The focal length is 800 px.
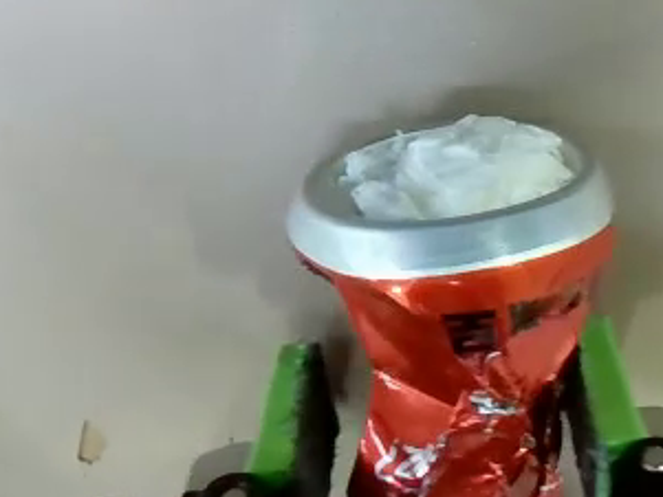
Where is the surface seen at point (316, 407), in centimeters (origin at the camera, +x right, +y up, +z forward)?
(-0.3, -2.7, 13.5)

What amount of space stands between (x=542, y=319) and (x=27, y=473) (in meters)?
0.14

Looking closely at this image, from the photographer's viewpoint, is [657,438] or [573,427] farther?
[573,427]

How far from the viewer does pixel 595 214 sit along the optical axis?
0.10 metres

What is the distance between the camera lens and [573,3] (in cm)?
12.9

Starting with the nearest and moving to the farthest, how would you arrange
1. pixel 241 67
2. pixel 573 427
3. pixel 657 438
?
pixel 657 438, pixel 573 427, pixel 241 67

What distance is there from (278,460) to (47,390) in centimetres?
8.3

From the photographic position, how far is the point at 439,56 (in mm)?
136

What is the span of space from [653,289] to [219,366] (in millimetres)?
89

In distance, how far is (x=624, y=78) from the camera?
0.432 feet

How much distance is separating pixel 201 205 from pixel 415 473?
6.6cm

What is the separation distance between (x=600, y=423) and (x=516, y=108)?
58mm

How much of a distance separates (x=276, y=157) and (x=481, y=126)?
4.5cm

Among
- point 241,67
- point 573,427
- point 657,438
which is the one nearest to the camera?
point 657,438

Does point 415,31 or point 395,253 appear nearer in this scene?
point 395,253

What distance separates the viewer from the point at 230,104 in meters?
0.15

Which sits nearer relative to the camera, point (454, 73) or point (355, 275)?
point (355, 275)

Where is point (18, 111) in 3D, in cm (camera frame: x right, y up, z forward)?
(-6.4, 2.7, 15.4)

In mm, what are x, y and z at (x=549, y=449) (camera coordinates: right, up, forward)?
(35, -33, 125)

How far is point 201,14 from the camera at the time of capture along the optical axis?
14.1 cm

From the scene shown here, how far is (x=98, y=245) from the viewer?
16.1 cm

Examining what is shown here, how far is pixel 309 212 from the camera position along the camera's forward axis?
112mm

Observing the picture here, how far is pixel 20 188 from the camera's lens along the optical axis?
0.16m
